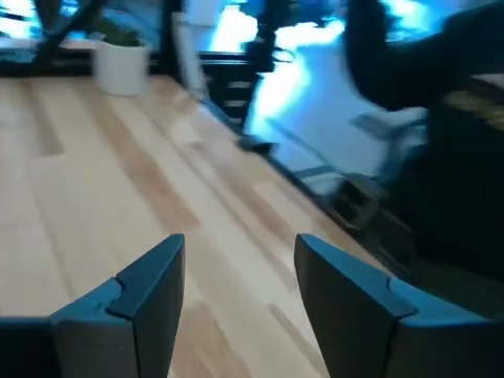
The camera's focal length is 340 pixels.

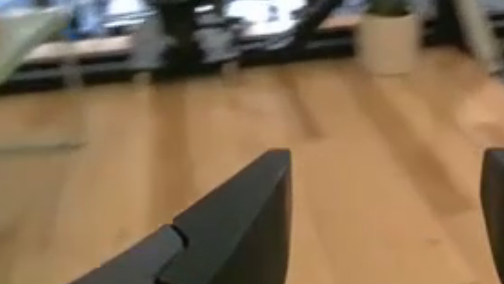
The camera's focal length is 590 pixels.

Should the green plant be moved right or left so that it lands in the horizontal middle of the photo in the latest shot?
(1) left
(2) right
(1) left
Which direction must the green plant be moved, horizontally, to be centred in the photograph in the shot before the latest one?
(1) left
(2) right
(2) right
